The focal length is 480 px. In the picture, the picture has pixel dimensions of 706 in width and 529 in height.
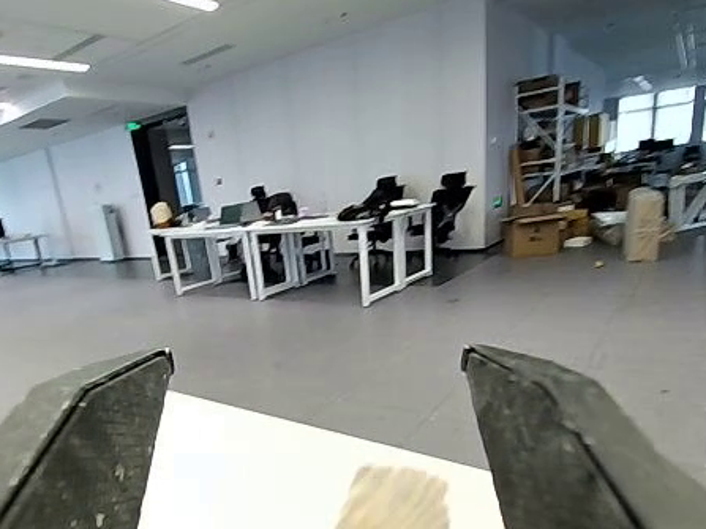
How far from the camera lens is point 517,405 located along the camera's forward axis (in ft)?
0.256

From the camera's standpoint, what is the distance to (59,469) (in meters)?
0.057

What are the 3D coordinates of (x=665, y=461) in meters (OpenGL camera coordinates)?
(0.038, -0.024, -0.058)

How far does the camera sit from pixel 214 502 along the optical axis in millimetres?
436

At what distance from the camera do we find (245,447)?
530 millimetres

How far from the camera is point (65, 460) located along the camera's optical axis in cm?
5.8

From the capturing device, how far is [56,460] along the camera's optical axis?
0.056 m

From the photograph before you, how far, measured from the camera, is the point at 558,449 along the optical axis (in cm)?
6.5

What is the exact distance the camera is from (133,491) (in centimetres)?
7.6

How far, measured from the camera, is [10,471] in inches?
2.05
